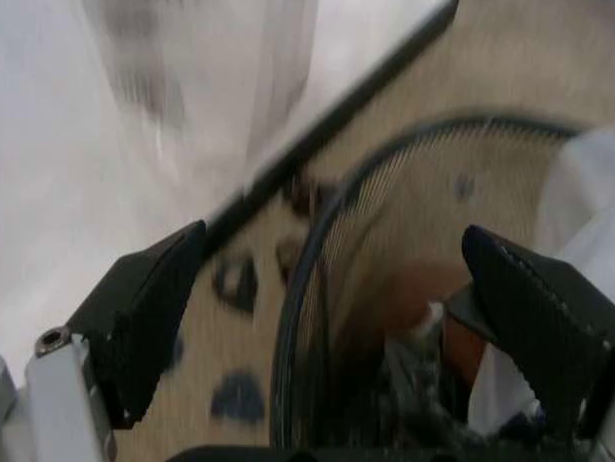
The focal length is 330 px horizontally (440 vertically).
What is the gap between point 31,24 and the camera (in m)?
0.200

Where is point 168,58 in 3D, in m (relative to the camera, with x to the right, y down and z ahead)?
(-0.096, -0.089, 0.224)

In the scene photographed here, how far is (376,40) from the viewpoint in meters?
0.489

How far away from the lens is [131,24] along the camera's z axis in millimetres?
208

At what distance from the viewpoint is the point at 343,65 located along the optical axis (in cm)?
45.9

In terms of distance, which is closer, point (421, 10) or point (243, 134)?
point (243, 134)

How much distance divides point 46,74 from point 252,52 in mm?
139

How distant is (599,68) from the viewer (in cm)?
57.3

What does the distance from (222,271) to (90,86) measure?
23.6cm

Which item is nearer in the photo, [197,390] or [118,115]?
[118,115]

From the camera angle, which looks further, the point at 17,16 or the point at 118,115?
the point at 118,115

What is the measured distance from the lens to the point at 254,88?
0.234m

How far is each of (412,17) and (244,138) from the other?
40.7 centimetres

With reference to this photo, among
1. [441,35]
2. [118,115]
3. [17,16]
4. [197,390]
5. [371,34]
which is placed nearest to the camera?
[17,16]

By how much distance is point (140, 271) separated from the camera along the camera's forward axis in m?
0.090

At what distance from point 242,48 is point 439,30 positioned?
531 millimetres

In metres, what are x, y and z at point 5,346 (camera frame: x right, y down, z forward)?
(-0.272, 0.078, 0.291)

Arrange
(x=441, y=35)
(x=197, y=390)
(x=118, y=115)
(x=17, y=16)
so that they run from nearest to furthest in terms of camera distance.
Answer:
1. (x=17, y=16)
2. (x=118, y=115)
3. (x=197, y=390)
4. (x=441, y=35)

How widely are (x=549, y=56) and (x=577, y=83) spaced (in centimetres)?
6.2

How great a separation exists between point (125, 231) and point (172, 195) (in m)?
0.053

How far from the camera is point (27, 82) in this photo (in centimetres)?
21.1

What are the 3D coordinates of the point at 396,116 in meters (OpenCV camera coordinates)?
(0.149, -0.144, 0.549)

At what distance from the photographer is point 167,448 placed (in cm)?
35.4
